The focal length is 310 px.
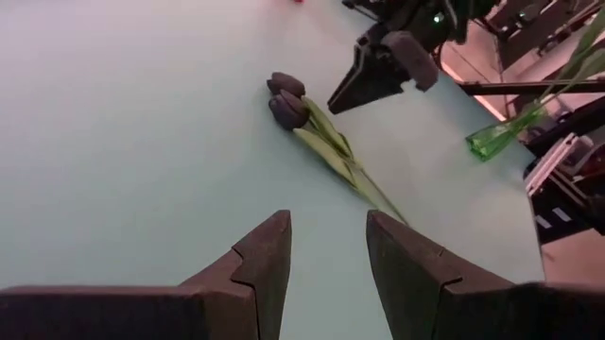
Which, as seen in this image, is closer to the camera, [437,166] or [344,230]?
[344,230]

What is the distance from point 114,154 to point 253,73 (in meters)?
0.191

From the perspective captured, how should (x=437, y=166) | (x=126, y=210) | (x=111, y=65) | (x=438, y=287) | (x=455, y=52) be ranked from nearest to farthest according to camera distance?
(x=438, y=287) → (x=126, y=210) → (x=111, y=65) → (x=437, y=166) → (x=455, y=52)

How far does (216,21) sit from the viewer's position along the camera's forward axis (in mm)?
383

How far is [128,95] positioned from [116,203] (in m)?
0.103

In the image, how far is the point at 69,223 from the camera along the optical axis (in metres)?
0.191

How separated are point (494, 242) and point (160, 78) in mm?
483

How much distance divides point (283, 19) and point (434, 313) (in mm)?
490

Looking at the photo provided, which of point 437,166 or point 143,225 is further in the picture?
point 437,166

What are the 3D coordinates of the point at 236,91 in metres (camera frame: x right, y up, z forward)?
(-0.074, 0.089, 0.335)

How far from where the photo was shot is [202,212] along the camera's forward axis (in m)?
0.240

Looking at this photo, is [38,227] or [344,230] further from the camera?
[344,230]

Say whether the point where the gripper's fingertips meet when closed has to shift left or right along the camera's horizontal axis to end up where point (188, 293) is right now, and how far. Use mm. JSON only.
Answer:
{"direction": "left", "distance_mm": 23}

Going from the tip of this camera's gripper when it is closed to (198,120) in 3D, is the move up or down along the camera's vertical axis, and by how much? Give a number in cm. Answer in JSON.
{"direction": "up", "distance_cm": 6.8}

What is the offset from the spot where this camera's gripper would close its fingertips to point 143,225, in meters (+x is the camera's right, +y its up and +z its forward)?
(-0.123, -0.018, 0.103)

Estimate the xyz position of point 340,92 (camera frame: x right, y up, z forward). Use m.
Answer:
(0.039, 0.086, 0.328)

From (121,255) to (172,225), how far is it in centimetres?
3.8

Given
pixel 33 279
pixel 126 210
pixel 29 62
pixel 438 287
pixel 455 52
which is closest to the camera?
pixel 438 287

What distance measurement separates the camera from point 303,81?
0.409 meters

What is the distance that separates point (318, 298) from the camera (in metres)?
0.252

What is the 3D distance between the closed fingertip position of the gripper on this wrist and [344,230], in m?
0.203

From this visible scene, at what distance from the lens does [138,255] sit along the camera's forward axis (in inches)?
7.94

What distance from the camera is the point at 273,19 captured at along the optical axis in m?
0.456

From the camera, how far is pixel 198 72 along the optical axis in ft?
1.050

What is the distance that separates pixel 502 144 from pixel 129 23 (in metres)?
0.606

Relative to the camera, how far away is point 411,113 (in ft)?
1.707

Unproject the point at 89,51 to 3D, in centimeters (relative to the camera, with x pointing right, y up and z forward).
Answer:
(-18.9, 10.6, 26.6)
